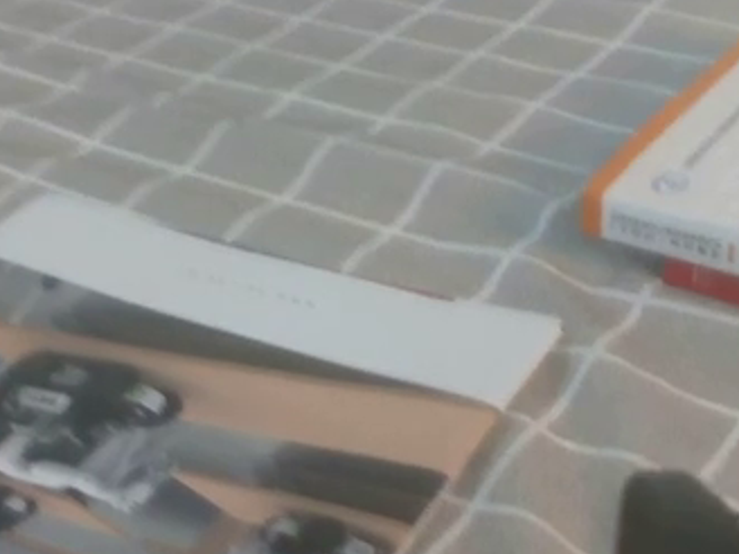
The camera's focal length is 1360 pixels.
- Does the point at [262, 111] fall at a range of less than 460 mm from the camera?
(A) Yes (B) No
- B
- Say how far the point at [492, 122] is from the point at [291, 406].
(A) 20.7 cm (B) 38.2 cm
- A
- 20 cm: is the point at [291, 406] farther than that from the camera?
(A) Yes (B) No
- A
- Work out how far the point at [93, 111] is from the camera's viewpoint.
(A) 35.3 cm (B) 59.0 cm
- B
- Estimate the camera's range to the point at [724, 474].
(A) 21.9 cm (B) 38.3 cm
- B
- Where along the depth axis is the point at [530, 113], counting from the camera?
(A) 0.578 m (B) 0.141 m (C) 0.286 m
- A
